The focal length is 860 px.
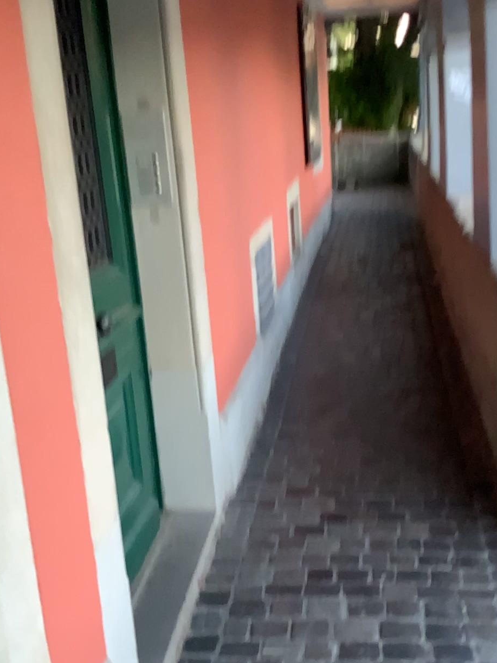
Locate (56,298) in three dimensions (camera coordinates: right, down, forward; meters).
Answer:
(-0.35, -0.06, 1.59)

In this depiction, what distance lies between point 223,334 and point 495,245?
1121 mm

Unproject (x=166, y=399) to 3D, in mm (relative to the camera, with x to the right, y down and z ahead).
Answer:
(-262, 220, 2769)

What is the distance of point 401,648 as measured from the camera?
2.21 m

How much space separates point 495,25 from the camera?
3126 mm

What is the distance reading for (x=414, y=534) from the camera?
2.81 metres

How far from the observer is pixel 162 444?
9.07ft

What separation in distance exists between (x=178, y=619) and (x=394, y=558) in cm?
71

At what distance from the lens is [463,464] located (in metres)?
3.32

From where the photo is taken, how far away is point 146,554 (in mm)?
2583

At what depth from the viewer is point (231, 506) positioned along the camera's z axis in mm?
3111

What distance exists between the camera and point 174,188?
272 cm

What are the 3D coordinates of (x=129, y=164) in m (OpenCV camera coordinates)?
(-0.36, -0.51, 2.67)

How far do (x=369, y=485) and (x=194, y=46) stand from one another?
5.51 feet

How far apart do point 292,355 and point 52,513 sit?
11.0 feet

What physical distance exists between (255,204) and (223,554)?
199 centimetres

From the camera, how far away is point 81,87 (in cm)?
216
